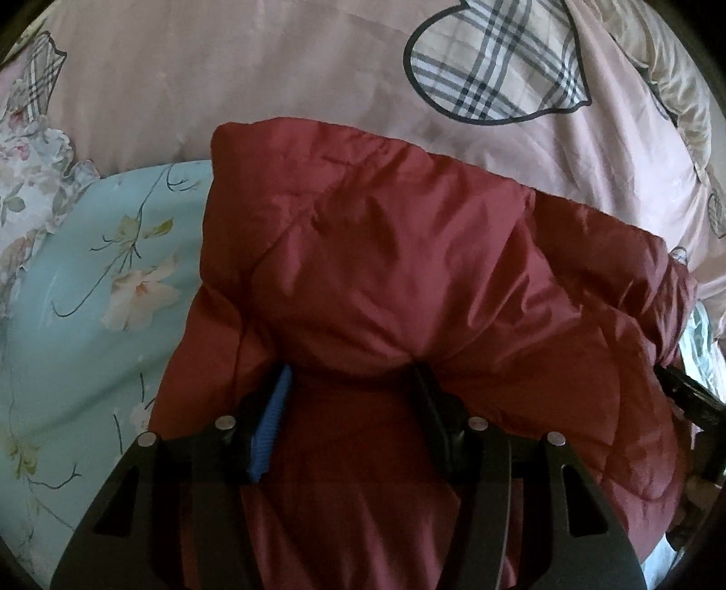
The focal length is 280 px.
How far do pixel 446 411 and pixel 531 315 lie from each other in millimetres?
64

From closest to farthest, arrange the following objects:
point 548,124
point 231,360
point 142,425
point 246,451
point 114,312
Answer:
point 246,451 < point 231,360 < point 142,425 < point 114,312 < point 548,124

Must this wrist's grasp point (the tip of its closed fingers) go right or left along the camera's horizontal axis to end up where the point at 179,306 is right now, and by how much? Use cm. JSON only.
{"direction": "left", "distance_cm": 11.8}

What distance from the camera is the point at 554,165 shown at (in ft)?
0.69

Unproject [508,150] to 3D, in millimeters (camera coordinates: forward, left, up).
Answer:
(207, -150, 139)

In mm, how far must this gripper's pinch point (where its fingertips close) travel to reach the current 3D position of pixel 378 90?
202

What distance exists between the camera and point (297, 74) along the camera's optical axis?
0.538 ft

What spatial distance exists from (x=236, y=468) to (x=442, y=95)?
25.6 centimetres

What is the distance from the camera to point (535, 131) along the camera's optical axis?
0.608 ft

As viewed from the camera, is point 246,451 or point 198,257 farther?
point 198,257

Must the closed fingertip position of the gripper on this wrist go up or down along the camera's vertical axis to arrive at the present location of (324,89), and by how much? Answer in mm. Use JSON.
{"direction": "up", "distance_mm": 198}

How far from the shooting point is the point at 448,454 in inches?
2.62

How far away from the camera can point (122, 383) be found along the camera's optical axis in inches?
5.32

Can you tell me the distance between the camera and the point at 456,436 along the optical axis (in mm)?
71

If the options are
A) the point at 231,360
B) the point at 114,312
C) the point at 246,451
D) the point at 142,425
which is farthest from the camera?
the point at 114,312

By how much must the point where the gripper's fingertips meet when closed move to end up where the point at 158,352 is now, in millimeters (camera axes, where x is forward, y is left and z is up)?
(22, 127, -1)

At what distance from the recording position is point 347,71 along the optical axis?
0.16m

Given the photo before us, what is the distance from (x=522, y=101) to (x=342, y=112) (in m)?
0.16

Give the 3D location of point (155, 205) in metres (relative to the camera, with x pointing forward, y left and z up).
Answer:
(0.197, 0.175, 0.083)

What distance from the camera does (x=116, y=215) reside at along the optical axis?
0.626 ft

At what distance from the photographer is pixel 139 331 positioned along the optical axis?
0.15 meters

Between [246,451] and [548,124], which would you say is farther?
[548,124]

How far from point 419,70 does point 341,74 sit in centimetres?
6.0

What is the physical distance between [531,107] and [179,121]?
0.32 meters

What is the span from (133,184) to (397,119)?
0.864ft

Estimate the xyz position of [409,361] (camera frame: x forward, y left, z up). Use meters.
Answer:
(0.107, -0.023, -0.025)

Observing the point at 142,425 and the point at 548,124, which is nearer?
the point at 142,425
